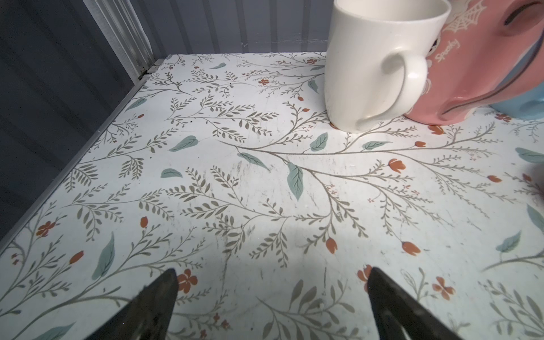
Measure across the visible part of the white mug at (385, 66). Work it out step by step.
Real size ≈ 8.1 cm
Edges: (325, 66), (427, 66)
Size in pixels = 427 − 325 = 102 px
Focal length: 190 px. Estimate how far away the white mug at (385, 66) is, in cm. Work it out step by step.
Distance from the camera = focal length × real size / size in pixels = 190 × 8.1 / 102 = 15.1 cm
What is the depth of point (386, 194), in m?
0.167
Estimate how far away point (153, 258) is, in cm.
14.5
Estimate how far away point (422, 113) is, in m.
0.206
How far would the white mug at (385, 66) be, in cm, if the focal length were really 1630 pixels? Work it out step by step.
Distance from the camera = focal length × real size / size in pixels = 1630 × 8.1 / 102 = 129.4 cm
